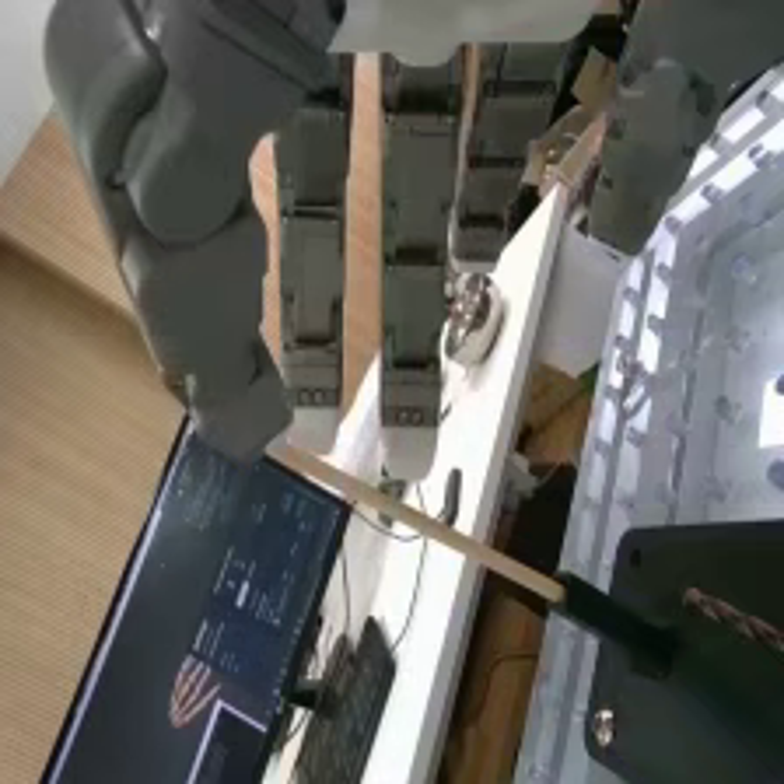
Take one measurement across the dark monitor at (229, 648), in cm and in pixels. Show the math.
Real span ≈ 31.7 cm
Opposite edges: (113, 602), (294, 675)
Span in pixels = √((294 - 113)² + (675 - 602)²) = 195 px
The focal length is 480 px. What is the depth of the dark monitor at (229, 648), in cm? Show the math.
Depth = focal length × real span / span in pixels = 480 × 31.7 / 195 = 78.0 cm
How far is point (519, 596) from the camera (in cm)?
87.9
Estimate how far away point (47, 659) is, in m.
2.136
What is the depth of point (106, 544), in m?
2.274
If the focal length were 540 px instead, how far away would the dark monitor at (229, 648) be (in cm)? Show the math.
Depth = focal length × real span / span in pixels = 540 × 31.7 / 195 = 87.8 cm
